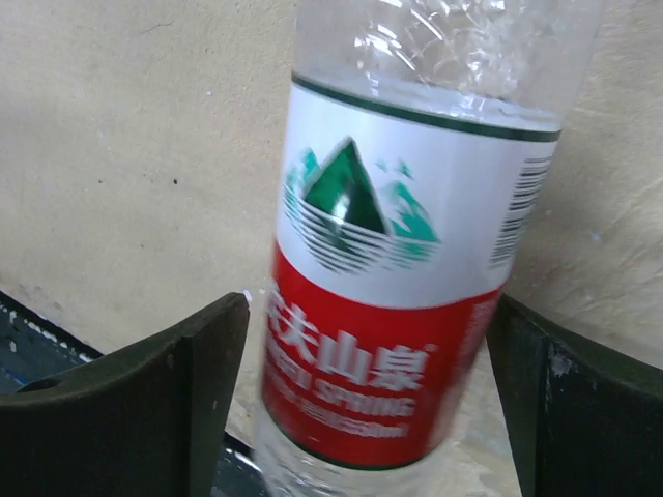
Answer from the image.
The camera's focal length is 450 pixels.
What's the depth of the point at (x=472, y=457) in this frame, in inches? 6.9 in
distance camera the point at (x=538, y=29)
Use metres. 0.115 m
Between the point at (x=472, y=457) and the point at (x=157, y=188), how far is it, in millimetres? 179 mm
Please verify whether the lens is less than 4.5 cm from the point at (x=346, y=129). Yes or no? no
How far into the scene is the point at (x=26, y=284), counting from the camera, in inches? 12.1 in
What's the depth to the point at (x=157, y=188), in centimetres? 21.1 cm
